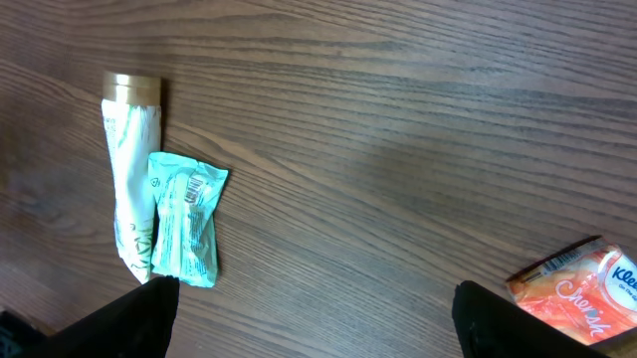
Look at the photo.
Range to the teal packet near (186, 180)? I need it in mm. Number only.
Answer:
300
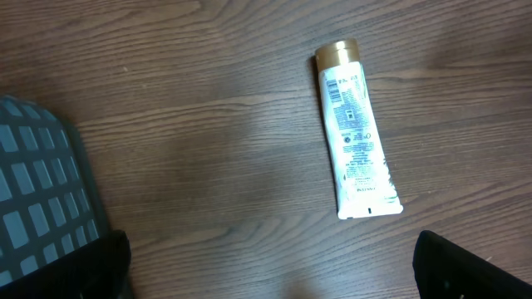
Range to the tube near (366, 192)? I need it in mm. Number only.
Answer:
319
